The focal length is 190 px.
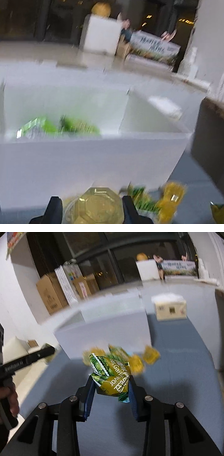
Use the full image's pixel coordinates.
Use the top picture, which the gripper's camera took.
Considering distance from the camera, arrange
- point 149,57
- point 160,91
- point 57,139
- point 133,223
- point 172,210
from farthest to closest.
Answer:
point 149,57, point 160,91, point 172,210, point 57,139, point 133,223

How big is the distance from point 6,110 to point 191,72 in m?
0.831

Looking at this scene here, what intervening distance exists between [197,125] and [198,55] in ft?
1.184

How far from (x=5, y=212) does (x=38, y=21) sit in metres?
0.942

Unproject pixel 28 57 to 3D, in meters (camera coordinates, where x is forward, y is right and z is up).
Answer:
(0.513, -0.240, 0.175)

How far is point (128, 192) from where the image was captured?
25.8 cm

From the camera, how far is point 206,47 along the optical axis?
32.51 inches

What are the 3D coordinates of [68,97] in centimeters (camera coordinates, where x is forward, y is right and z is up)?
(38.7, -8.9, 3.1)

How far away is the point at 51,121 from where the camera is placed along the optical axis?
392 mm

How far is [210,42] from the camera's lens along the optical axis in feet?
2.622

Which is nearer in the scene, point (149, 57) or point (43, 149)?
point (43, 149)

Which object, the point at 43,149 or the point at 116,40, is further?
the point at 116,40

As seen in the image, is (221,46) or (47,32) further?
(47,32)

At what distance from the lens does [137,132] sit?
1.346 feet

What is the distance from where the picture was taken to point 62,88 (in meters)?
0.372

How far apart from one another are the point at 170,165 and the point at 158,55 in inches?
29.88

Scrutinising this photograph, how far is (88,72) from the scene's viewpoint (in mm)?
532

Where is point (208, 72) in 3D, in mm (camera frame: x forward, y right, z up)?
(817, 463, 213)

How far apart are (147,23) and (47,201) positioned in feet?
3.823

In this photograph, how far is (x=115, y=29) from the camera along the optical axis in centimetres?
86.3

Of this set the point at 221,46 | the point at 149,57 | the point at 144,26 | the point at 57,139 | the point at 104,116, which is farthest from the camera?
the point at 144,26

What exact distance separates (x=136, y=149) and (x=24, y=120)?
0.249 meters

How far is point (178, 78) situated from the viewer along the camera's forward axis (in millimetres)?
853
